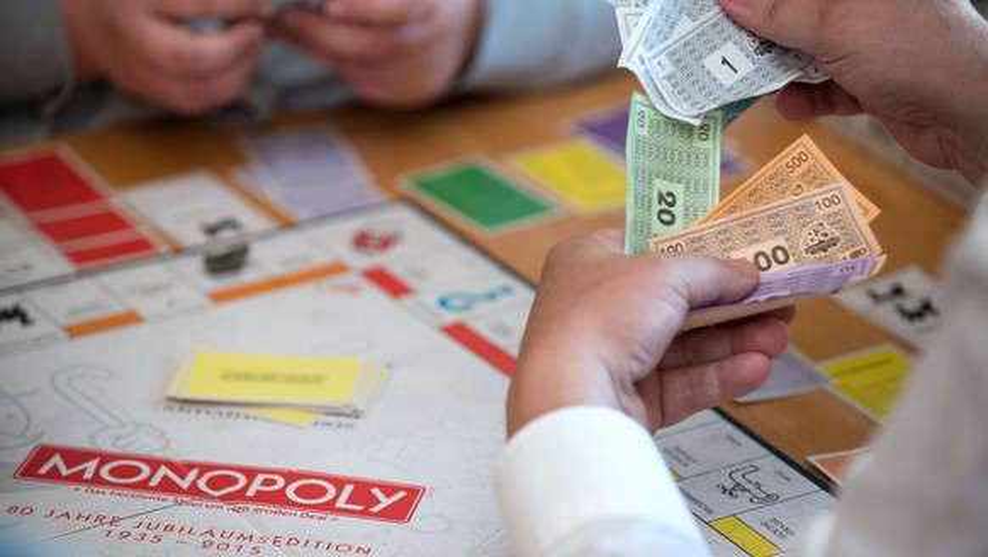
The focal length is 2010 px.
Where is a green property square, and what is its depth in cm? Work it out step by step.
Location: (479, 196)
Edges: (411, 177), (549, 213)
Size in the image = √((549 − 411)² + (213 − 177)²) = 143 px
Real size ≈ 7.4 cm
Distance = focal length × real size / size in the image = 2010 × 7.4 / 143 = 104.0 cm
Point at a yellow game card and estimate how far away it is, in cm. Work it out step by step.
Location: (269, 379)
Edges: (177, 377), (359, 381)
Size in the image = √((359 − 177)² + (381 − 377)²) = 182 px
Real size ≈ 7.8 cm
Distance = focal length × real size / size in the image = 2010 × 7.8 / 182 = 86.1 cm
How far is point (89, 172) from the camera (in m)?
1.067
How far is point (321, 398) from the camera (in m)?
0.853
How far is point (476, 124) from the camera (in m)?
1.144
